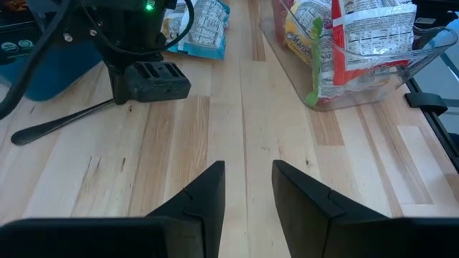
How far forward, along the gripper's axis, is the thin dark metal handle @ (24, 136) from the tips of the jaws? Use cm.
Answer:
15.2 cm
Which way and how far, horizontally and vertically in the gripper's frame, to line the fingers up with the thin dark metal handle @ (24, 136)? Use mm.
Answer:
left 251 mm; down 42 mm
